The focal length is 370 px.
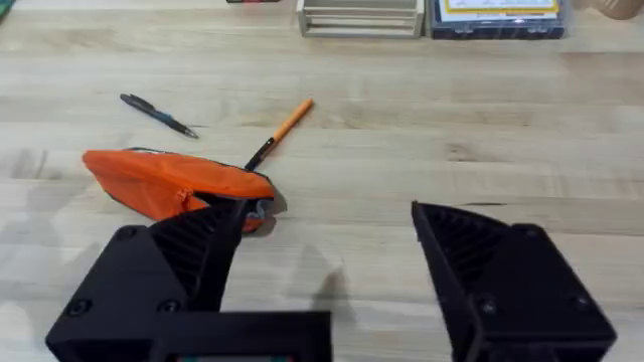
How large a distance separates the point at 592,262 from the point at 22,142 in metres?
0.775

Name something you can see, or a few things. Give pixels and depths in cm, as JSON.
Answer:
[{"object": "bag", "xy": [166, 181], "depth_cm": 40.0}]

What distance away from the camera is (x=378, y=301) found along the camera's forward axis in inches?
16.64

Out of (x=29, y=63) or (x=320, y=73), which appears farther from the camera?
(x=29, y=63)

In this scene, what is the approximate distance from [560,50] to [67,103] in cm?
74.5

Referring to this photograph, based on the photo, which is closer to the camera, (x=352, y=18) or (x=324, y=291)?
(x=324, y=291)

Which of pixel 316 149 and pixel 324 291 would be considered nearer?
pixel 324 291

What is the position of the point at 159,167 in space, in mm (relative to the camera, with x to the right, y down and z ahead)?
(-185, -10, 407)

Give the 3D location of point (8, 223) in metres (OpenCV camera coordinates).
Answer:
(-0.423, 0.063, 0.489)

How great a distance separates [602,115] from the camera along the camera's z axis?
49.6cm

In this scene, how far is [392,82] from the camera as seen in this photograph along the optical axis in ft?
1.766

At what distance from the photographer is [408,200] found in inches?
18.37

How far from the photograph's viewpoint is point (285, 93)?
21.38 inches

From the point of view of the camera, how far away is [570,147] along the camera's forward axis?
1.577ft

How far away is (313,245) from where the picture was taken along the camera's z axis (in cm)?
45.2

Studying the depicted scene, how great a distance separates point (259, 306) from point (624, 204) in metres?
0.457

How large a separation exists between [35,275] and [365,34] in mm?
557

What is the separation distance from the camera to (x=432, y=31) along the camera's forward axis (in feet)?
1.802
